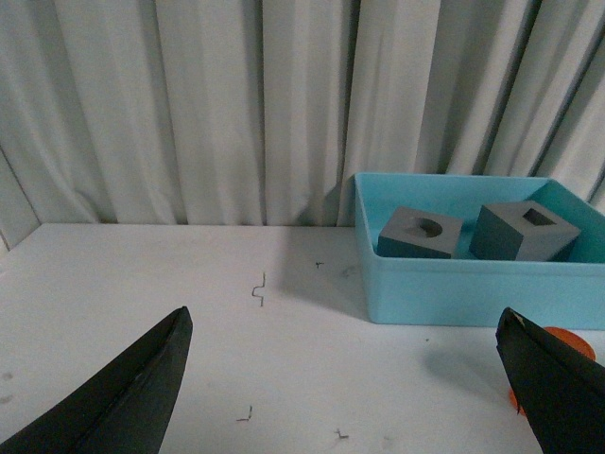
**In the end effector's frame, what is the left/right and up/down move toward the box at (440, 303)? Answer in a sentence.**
Shift 151mm right and 220mm down.

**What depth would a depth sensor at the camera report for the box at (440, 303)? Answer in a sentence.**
It's 436mm away.

